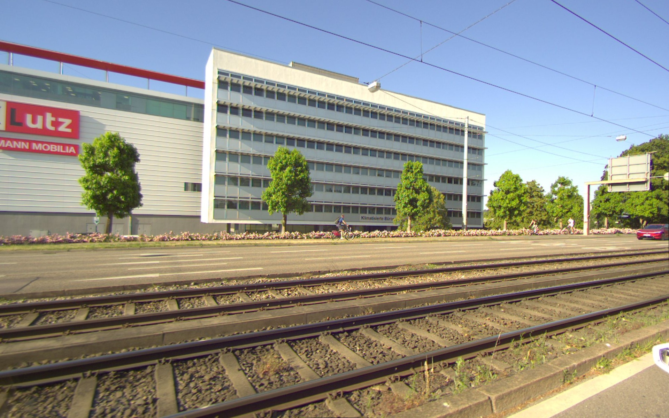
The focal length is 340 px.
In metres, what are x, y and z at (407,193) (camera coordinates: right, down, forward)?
(6.29, -1.52, 30.74)

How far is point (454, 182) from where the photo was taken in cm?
7417

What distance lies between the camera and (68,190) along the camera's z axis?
2190 inches

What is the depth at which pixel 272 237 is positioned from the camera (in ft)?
78.7

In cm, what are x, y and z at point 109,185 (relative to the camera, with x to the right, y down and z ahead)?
(-1517, -165, 2287)

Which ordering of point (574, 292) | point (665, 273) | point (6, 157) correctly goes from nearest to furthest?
1. point (574, 292)
2. point (665, 273)
3. point (6, 157)

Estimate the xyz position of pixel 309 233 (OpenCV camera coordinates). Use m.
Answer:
(-2.18, 1.66, 26.86)

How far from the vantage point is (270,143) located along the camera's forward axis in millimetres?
54333

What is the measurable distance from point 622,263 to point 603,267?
3.16 m

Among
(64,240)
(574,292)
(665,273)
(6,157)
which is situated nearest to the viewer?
(574,292)

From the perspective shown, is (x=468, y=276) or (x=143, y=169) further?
(x=143, y=169)

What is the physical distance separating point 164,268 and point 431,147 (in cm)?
6714

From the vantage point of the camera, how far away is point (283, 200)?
2679cm

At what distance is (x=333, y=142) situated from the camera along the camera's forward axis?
59.8m

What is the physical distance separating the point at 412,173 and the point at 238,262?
2290 cm

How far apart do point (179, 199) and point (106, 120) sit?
16.9m

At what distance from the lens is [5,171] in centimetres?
5200

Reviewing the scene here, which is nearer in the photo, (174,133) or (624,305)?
(624,305)

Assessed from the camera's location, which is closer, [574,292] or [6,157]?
[574,292]

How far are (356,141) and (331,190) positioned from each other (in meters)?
10.1

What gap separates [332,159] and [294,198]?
33.8 metres

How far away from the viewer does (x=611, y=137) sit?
29.5m

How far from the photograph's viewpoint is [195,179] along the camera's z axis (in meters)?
64.8
